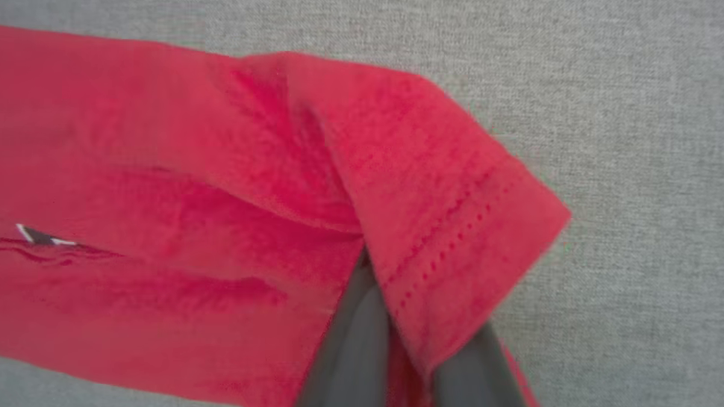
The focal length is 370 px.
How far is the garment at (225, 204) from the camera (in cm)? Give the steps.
True span: about 14.4 cm
Edges: (184, 397), (257, 55)
Span in pixels = sqrt((257 - 184)^2 + (397 - 55)^2) = 350 px
Distance from the camera = focal length * true span / span in pixels = 370 * 14.4 / 350 = 15.2 cm
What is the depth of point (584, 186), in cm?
13.1
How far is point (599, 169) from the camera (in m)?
0.130
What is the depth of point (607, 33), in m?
0.131
